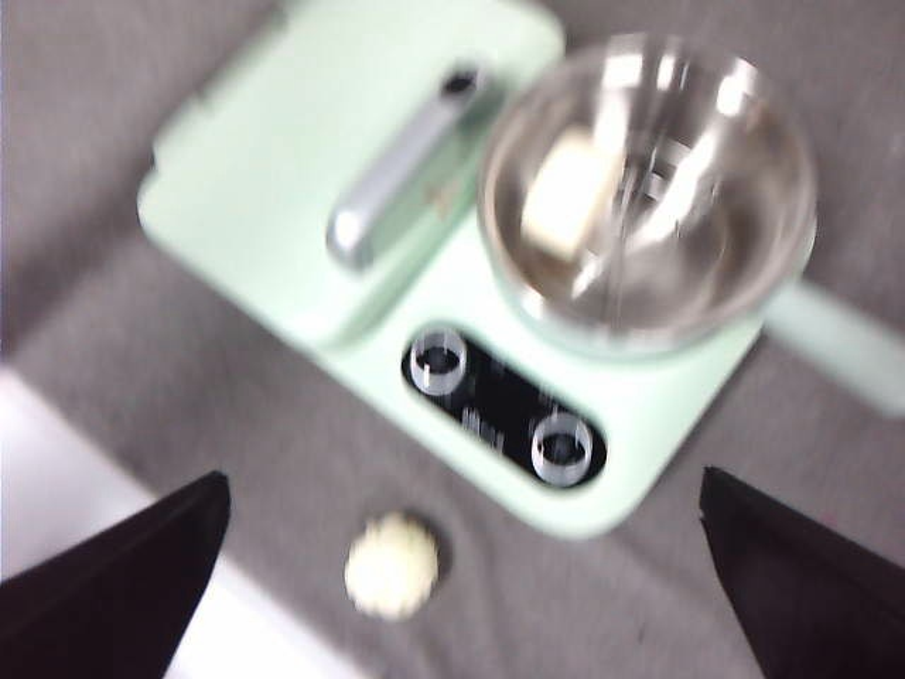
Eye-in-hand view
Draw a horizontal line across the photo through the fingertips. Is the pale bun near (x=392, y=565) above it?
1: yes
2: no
2
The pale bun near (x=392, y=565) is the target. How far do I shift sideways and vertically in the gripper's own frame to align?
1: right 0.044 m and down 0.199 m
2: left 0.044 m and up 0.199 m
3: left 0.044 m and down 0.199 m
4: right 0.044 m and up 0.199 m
3
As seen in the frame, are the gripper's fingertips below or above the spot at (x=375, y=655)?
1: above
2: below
1
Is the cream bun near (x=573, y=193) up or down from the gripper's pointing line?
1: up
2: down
1
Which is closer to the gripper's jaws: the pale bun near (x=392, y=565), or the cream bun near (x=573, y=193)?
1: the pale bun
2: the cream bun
2
